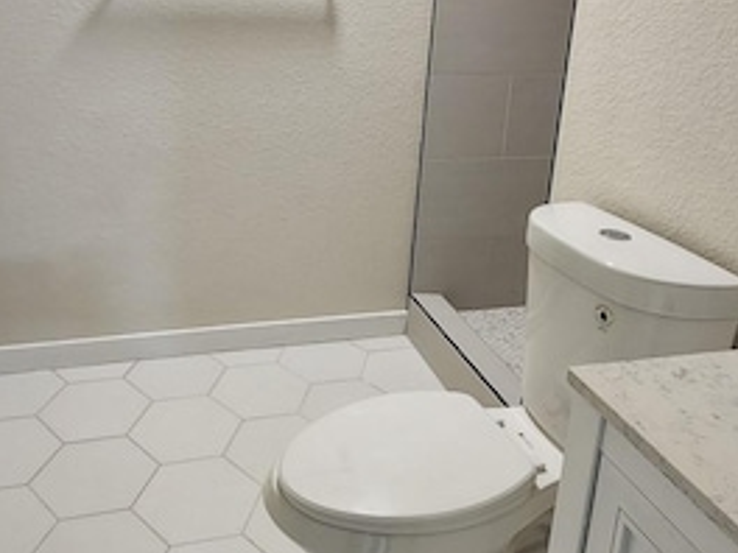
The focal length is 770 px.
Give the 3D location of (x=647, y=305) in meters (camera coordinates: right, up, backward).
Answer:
(0.45, -0.03, -1.31)

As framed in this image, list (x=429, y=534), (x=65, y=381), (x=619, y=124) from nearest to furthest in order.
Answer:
(x=429, y=534) < (x=619, y=124) < (x=65, y=381)

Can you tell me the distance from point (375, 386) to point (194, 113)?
98 cm

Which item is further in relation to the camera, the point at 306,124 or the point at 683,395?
the point at 306,124

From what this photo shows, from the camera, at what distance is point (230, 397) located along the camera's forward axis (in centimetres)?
230

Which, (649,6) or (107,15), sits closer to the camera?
(649,6)

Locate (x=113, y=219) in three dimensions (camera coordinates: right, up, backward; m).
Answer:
(-0.75, 0.18, -2.20)

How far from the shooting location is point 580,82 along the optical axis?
164 centimetres

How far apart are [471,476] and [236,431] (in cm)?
98

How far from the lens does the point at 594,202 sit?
65.1 inches

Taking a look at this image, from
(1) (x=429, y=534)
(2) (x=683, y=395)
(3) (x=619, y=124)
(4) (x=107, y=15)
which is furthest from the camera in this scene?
(4) (x=107, y=15)

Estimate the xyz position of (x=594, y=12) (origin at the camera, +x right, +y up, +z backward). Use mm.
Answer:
(469, 561, -1572)

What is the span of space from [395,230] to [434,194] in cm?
18

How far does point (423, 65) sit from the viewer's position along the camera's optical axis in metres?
2.30

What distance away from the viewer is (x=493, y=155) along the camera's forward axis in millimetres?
2452

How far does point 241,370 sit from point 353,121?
840 mm

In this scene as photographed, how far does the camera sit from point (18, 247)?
2150mm

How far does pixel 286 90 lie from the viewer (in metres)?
2.19

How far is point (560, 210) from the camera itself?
154cm

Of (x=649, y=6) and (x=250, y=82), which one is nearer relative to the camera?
(x=649, y=6)

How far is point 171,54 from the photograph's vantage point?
6.71 ft

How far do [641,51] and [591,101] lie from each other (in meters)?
0.17

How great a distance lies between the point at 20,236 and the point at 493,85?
1.47 metres
